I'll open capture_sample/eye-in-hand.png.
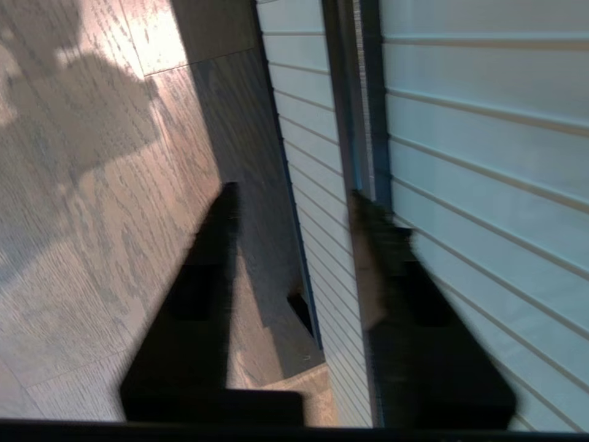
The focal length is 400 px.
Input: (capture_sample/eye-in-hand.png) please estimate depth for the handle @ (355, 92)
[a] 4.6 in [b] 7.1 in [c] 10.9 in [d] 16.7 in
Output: [b] 7.1 in
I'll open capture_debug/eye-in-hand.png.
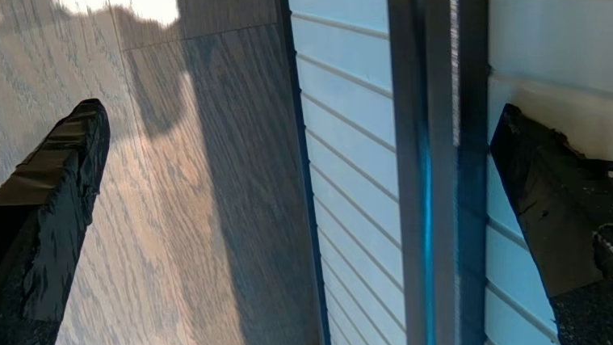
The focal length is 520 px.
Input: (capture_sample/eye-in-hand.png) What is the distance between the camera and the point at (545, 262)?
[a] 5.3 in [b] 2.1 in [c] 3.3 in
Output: [a] 5.3 in
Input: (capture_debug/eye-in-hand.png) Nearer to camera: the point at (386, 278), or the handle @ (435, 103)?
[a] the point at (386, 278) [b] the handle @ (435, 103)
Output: [b] the handle @ (435, 103)
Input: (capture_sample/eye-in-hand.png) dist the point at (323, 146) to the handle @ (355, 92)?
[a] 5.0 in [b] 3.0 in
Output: [b] 3.0 in
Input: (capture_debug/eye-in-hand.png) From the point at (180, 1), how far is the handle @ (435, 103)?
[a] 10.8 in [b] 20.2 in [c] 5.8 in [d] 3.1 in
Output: [a] 10.8 in
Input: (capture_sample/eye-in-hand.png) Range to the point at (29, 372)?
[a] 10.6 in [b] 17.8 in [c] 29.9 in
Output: [b] 17.8 in
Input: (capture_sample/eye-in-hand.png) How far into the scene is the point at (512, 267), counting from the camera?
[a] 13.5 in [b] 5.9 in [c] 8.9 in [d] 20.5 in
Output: [b] 5.9 in
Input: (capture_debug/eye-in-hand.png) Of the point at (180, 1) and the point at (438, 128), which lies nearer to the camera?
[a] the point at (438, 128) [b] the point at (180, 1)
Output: [a] the point at (438, 128)
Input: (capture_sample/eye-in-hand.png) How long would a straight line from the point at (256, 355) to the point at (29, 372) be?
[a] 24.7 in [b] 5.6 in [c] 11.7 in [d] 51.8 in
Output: [c] 11.7 in
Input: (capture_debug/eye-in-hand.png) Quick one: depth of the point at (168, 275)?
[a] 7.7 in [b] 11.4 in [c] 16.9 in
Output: [c] 16.9 in
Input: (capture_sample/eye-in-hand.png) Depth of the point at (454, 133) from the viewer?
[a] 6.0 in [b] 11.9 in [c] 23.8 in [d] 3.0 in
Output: [a] 6.0 in
